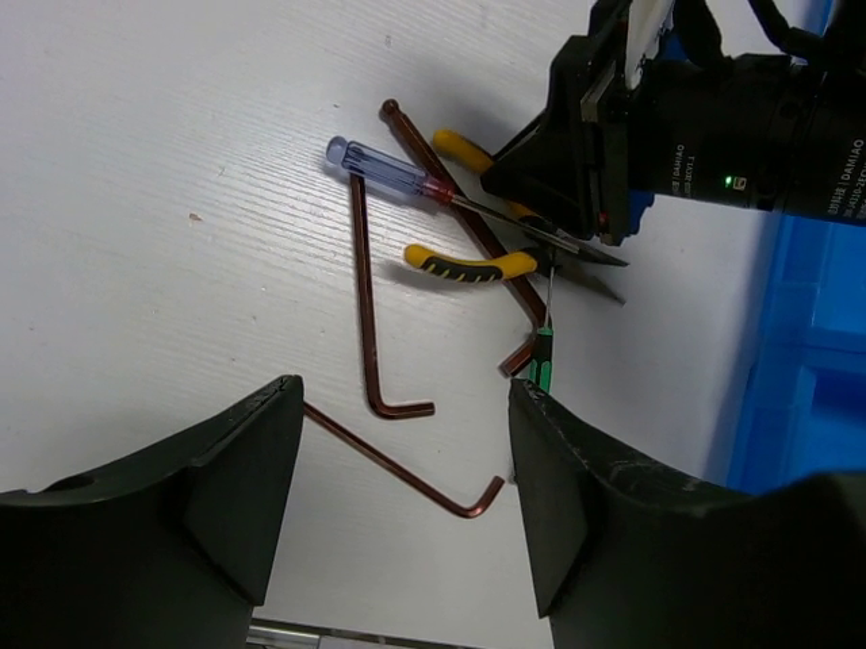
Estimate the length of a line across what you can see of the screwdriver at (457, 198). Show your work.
Actual size ~ 20.1 cm
Opposite edges: (328, 147), (621, 264)
Size in the image = sqrt((621 - 328)**2 + (264 - 147)**2) = 315 px
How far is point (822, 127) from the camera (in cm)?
18.8
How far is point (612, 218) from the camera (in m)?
0.251
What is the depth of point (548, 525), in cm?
10.0
